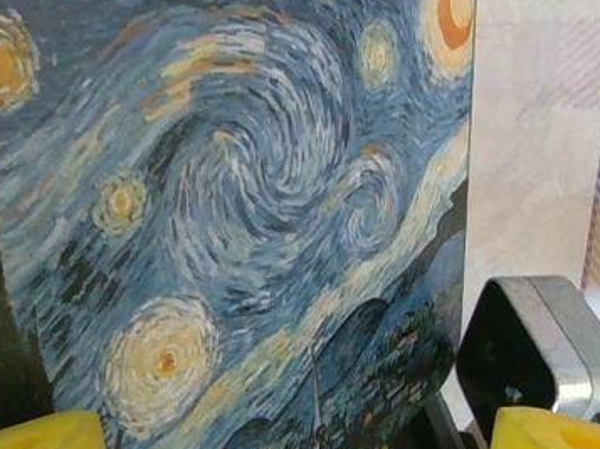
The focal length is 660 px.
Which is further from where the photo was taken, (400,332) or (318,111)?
(400,332)

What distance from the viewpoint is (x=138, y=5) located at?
0.090 metres

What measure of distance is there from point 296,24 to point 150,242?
0.154 ft

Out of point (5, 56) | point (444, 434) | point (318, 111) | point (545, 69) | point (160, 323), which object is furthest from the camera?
point (545, 69)

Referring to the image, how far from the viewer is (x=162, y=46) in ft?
0.309

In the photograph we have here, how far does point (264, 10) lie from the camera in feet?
0.359

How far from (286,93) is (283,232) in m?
0.026

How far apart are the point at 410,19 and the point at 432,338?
9.0 cm

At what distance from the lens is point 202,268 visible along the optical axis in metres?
0.112

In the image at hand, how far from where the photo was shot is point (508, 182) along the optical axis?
1.376 ft

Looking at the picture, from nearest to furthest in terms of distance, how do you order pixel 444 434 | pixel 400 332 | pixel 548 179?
1. pixel 400 332
2. pixel 444 434
3. pixel 548 179

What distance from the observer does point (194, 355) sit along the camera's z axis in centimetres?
11.3

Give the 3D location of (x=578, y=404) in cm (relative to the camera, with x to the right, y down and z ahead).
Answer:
(6.5, 4.2, 15.7)

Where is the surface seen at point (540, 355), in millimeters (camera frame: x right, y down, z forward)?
(59, 32, 163)

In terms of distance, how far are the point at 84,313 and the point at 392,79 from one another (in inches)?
3.36

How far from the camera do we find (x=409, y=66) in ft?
0.491

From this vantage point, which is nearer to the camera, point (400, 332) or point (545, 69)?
point (400, 332)

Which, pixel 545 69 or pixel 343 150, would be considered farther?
pixel 545 69

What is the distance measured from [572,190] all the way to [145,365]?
49.1cm

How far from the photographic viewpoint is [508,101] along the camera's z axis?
0.396 m

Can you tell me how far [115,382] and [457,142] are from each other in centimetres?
11.4

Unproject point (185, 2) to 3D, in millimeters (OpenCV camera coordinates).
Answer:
(-17, -33, 96)

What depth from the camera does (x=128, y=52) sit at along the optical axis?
0.090 m
